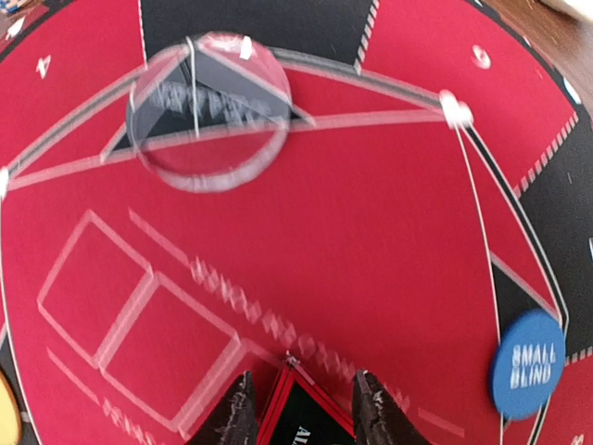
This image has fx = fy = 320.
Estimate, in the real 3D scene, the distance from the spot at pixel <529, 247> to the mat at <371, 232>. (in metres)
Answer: Approximately 0.08 metres.
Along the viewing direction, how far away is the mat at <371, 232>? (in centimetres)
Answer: Approximately 11 centimetres.
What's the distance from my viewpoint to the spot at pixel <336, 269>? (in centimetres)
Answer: Approximately 10 centimetres.
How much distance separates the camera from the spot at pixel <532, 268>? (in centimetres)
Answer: Approximately 11 centimetres.
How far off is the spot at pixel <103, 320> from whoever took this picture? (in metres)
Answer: Approximately 0.09 metres.
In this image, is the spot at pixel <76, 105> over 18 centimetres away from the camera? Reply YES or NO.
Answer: NO.
